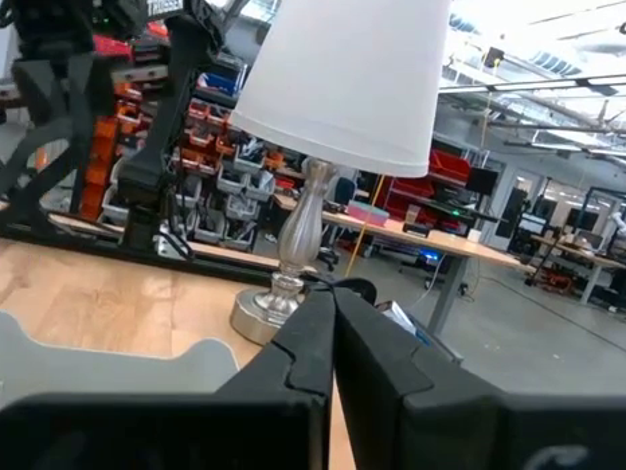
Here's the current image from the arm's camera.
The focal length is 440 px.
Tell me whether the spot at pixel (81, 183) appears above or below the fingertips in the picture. above
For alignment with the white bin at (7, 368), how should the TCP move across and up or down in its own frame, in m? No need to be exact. left by 0.21 m, down by 0.15 m
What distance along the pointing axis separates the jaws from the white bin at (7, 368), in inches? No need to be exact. 6 in
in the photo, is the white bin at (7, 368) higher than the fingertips no
